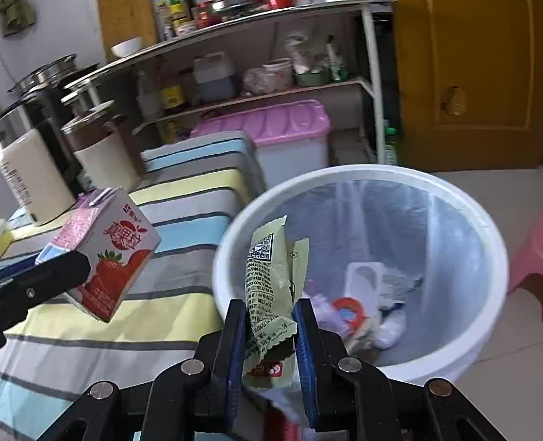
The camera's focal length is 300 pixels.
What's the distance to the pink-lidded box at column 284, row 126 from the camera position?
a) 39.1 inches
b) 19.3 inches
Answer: a) 39.1 inches
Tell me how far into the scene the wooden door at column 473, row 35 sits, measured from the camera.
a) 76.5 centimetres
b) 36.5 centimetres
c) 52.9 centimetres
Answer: a) 76.5 centimetres
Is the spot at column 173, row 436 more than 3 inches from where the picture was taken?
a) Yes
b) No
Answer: b) No
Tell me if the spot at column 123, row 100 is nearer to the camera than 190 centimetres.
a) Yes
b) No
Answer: a) Yes
